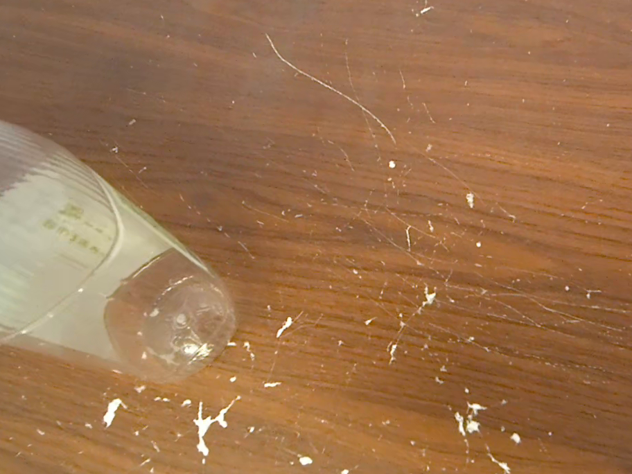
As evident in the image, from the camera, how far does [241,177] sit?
1.126 feet

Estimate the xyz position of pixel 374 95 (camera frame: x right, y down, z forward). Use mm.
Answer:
(47, -100, 351)

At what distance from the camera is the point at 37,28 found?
17.64 inches

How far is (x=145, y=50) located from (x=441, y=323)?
0.32m

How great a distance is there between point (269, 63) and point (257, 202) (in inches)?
4.67

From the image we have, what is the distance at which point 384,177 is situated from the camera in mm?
321

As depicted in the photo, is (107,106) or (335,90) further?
(107,106)

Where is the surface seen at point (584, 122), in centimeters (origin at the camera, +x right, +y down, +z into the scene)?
(19.2, -7.7, 30.8)

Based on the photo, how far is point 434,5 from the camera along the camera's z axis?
1.240 ft

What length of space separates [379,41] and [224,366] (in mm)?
257

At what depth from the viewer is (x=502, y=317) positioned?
266 mm

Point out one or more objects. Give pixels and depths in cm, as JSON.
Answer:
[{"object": "plain bottle", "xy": [43, 243], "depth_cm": 16.7}]

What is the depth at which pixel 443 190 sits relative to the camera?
308 millimetres

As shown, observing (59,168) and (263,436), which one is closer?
(59,168)

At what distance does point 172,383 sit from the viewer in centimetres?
29.1

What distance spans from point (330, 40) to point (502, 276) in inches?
8.93

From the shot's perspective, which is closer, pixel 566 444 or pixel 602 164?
pixel 566 444

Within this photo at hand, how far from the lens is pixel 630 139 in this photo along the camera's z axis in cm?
29.6
